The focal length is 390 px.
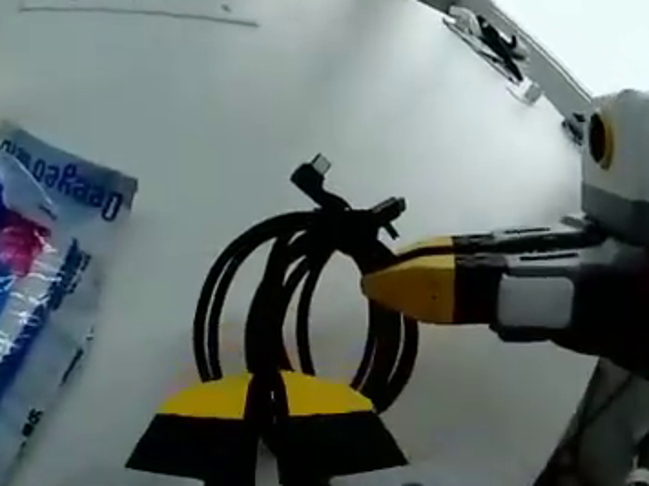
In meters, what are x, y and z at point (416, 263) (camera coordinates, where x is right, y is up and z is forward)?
(0.039, -0.009, 0.160)

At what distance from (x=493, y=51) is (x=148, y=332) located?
1534mm

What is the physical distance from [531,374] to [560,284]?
225mm

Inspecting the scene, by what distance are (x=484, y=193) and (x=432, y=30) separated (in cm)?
75.0

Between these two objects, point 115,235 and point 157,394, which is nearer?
point 157,394

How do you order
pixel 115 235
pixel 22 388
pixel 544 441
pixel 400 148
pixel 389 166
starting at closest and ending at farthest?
pixel 22 388 → pixel 115 235 → pixel 544 441 → pixel 389 166 → pixel 400 148

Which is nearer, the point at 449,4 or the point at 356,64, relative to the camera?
the point at 356,64

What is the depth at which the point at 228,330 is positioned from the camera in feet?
0.63

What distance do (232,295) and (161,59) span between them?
0.23m

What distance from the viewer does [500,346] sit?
0.970 feet

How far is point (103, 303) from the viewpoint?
0.16 meters

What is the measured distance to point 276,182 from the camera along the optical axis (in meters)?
0.27

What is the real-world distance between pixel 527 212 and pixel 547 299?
16.41 inches

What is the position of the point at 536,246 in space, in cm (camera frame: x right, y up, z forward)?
(10.2, -0.4, 16.4)

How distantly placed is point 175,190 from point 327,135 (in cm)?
16.3

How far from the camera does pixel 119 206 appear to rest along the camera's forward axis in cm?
17.4

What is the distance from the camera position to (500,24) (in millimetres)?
1963

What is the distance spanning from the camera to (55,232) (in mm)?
152

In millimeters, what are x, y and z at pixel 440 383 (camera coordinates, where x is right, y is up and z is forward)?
(81, -96, 243)

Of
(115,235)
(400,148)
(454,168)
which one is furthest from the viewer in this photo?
(454,168)

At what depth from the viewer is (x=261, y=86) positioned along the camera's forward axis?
1.099 feet

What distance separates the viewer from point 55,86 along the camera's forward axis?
215mm

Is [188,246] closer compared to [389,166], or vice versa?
[188,246]
